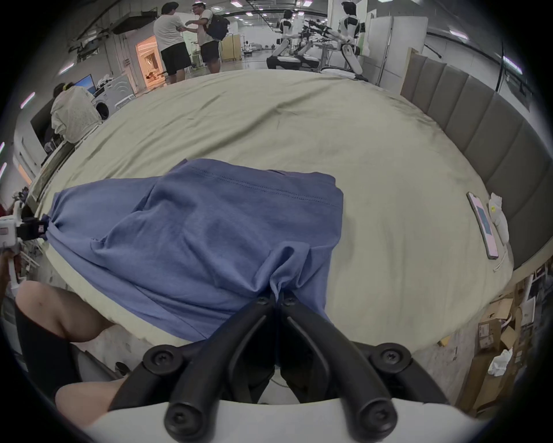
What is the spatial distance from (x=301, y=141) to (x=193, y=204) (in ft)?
0.568

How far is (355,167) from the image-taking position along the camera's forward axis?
0.192m

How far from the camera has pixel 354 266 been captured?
13.0 cm

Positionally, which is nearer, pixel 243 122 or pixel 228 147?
pixel 228 147

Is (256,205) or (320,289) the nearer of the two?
(320,289)

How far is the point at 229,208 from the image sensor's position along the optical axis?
0.648 feet

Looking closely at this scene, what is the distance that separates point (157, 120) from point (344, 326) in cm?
52.0

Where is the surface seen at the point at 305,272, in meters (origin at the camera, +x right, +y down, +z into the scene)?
(0.030, 0.053, 0.162)

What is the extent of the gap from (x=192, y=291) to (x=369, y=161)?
0.284 meters

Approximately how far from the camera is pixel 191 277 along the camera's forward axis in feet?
0.538

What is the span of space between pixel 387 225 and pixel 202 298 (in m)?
0.213

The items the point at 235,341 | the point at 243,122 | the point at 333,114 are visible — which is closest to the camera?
the point at 235,341

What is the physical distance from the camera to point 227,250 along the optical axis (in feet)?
0.568

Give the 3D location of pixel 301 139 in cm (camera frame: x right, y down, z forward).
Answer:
(3.6, -11.9, 21.8)

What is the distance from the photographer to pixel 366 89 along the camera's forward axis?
50.1 cm

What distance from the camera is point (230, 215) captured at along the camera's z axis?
19.1cm

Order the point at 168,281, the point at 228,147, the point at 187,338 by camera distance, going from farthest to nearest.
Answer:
the point at 228,147, the point at 168,281, the point at 187,338

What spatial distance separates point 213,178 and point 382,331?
0.875 ft

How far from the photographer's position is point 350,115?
0.289 m

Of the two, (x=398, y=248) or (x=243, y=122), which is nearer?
(x=398, y=248)

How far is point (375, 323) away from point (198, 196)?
24.3 centimetres

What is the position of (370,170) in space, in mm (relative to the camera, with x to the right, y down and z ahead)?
(128, -70, 193)

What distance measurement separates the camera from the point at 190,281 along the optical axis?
162 mm
